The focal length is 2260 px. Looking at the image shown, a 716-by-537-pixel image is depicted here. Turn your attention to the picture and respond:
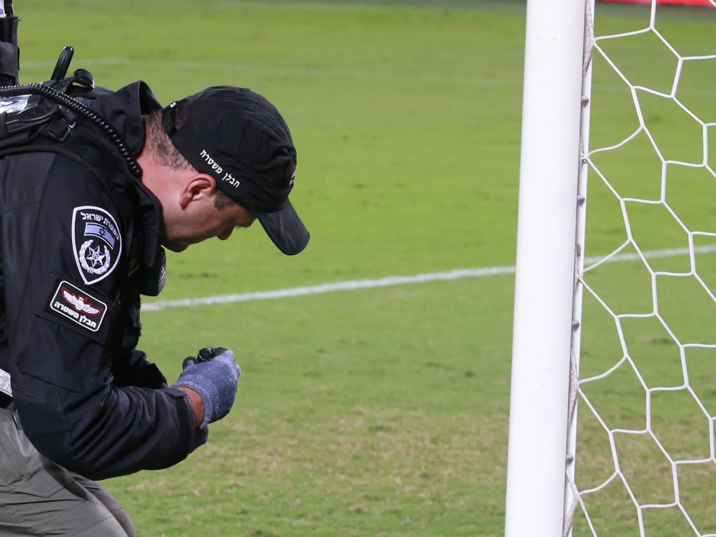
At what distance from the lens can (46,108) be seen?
138 inches

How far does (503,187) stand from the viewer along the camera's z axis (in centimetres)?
1236

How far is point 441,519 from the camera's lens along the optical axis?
6226 mm

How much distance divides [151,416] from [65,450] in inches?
6.5

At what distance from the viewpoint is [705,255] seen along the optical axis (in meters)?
10.4

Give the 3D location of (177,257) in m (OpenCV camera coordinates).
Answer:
(-0.80, -0.05, 10.00)

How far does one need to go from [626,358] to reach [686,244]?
444cm

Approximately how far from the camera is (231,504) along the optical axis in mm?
6265

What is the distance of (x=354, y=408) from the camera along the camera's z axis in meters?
7.39

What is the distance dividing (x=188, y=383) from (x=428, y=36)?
647 inches

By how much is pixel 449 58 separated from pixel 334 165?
5.76 meters

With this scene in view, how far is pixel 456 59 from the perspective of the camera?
1838 centimetres

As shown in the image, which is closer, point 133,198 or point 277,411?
point 133,198

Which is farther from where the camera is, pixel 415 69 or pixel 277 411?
pixel 415 69

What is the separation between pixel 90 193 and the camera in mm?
3433

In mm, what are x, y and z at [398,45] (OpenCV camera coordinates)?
(334, -1876, 19204)

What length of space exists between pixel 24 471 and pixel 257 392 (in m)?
3.92

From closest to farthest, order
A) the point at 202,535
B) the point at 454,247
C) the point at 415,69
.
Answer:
the point at 202,535, the point at 454,247, the point at 415,69

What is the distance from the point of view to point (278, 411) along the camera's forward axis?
7314 mm

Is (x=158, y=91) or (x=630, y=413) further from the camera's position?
(x=158, y=91)

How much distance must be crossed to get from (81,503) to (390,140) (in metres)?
10.4

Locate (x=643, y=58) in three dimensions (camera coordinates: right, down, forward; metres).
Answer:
(2.21, -1.63, 17.90)

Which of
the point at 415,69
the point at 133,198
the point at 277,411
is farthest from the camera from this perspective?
the point at 415,69
